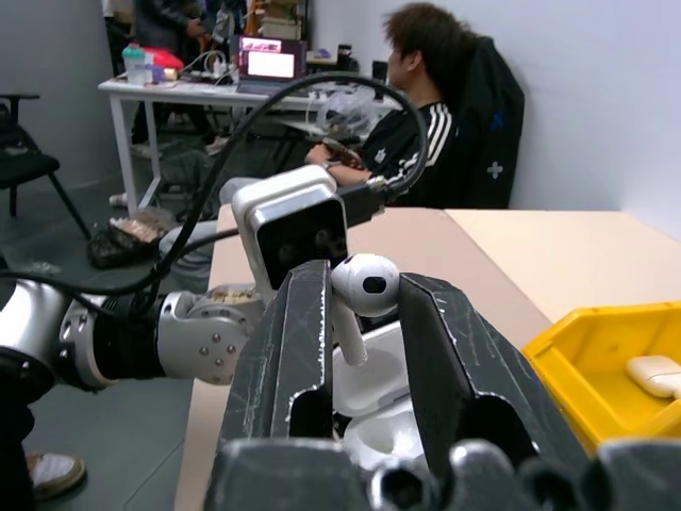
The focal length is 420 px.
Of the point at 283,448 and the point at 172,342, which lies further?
the point at 172,342

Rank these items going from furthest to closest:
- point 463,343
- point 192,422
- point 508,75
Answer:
point 508,75 → point 192,422 → point 463,343

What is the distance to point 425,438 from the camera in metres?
0.078

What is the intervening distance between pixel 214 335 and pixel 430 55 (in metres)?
1.049

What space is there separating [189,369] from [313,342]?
22.7 cm

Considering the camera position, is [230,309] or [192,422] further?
[192,422]

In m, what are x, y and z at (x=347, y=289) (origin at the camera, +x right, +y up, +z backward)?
(0.003, -0.008, -0.098)

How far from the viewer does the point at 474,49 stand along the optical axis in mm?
1097

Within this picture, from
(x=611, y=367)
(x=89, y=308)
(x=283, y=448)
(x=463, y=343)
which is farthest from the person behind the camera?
(x=611, y=367)

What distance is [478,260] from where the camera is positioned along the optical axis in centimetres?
59.7

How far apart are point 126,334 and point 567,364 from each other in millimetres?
336

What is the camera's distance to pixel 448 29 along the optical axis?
1.072 metres

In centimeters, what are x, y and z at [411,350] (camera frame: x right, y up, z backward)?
(1.6, -2.0, -8.9)

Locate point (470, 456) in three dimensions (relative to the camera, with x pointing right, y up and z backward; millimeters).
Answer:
(16, -24, -49)

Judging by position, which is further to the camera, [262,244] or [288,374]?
[262,244]

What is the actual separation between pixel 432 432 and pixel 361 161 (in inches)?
47.92

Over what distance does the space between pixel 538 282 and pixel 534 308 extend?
0.236 ft

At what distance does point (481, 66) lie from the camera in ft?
3.536

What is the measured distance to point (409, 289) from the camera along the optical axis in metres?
0.091

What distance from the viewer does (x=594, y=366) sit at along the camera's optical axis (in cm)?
40.0

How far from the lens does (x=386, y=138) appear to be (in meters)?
1.201

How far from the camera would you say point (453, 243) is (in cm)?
64.2

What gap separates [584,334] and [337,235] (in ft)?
0.982
